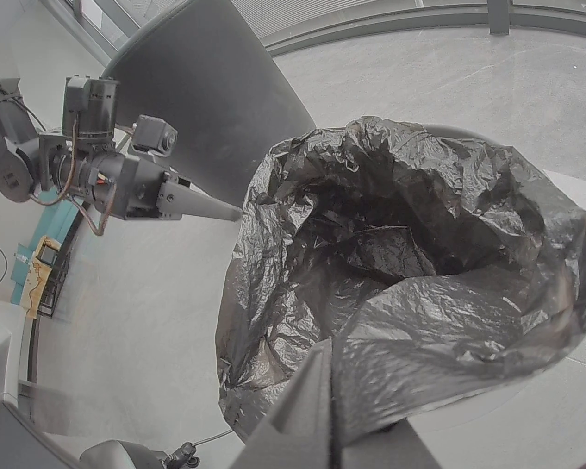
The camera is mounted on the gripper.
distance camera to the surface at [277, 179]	17.7 cm
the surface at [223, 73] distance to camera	32.5 cm
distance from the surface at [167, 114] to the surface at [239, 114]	11.8 cm
